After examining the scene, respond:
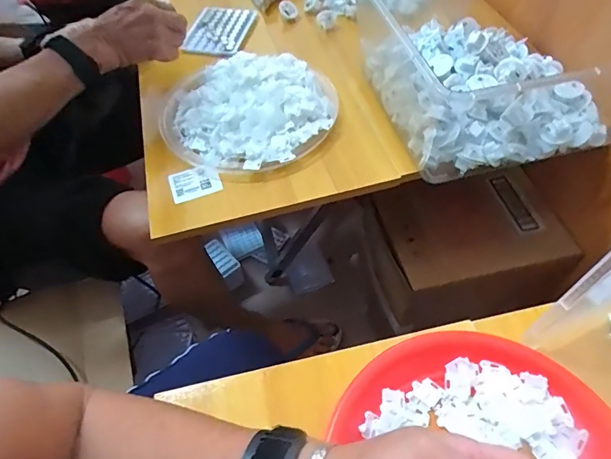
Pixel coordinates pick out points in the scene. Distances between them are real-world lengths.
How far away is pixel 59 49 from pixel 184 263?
0.913 feet

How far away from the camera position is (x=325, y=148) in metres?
0.530

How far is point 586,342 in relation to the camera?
377 millimetres

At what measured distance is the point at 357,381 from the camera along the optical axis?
13.62 inches

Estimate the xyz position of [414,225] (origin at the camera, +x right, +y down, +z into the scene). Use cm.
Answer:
(17.4, -0.6, 66.9)

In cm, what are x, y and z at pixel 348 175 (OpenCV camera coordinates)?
(5.6, -7.1, 55.5)

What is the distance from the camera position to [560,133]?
1.588 ft

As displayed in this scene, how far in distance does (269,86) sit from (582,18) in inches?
17.56

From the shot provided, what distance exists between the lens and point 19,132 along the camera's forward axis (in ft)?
1.438

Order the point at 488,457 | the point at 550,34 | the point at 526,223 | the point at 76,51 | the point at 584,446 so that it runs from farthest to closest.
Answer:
the point at 526,223, the point at 550,34, the point at 76,51, the point at 584,446, the point at 488,457

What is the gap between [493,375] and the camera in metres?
0.356

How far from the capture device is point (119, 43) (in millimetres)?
492

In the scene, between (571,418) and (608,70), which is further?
(608,70)

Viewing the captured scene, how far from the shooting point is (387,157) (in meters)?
0.611

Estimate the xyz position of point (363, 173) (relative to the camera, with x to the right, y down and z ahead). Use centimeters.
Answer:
(7.8, -7.6, 57.2)

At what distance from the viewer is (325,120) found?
54.2 cm

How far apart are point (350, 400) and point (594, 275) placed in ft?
0.667

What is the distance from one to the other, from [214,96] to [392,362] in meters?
0.392

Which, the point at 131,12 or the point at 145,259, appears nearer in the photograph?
the point at 131,12

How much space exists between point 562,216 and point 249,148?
0.471 meters

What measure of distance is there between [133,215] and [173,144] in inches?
4.07

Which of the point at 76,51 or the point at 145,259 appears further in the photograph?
the point at 145,259

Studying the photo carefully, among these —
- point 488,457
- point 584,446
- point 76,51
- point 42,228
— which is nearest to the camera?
point 488,457
